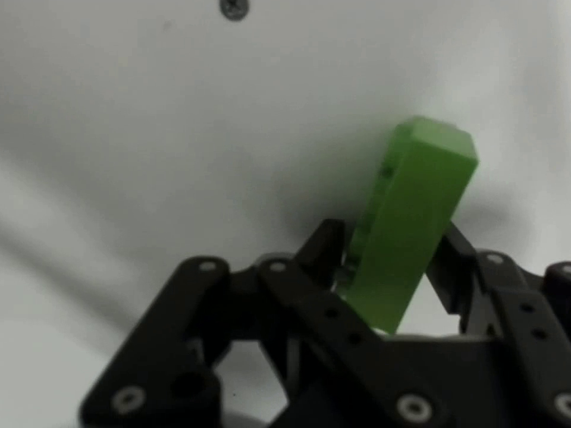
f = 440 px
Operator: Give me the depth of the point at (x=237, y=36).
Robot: approx. 4.5 in
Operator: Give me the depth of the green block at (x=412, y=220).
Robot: approx. 5.2 in
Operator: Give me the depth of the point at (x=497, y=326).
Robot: approx. 3.8 in
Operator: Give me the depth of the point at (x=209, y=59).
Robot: approx. 4.6 in
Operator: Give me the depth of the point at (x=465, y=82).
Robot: approx. 5.3 in
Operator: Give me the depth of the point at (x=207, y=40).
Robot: approx. 4.5 in
